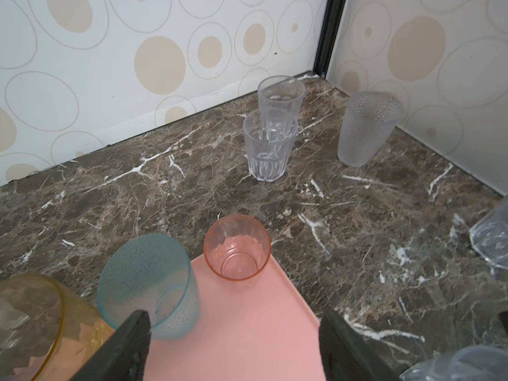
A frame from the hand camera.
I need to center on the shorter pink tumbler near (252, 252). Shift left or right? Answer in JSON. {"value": "right"}
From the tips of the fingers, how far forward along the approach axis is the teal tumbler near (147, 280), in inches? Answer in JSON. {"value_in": 3.4}
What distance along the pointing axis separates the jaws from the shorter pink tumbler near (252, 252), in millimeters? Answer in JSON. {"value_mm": 188}
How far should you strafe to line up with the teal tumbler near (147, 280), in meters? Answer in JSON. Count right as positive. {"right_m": -0.074}
